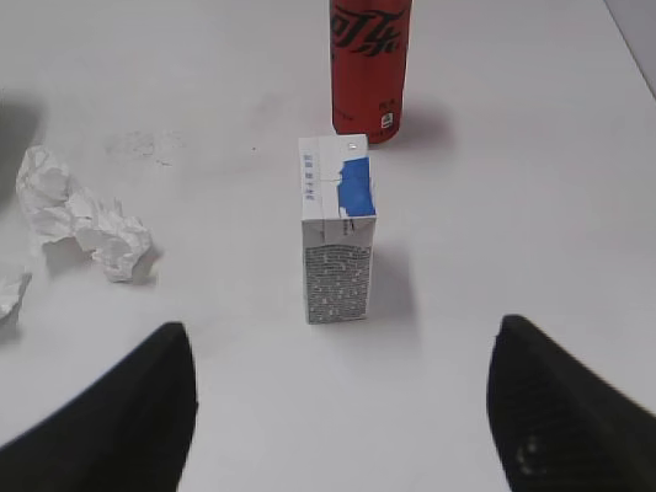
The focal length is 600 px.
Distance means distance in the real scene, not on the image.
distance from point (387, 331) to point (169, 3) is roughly 399 millimetres
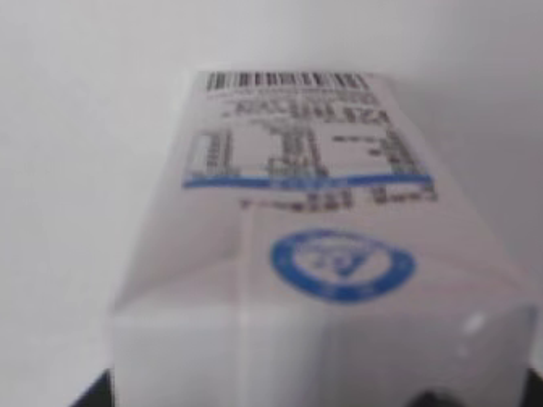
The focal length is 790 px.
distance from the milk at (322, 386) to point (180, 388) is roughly 13 millimetres
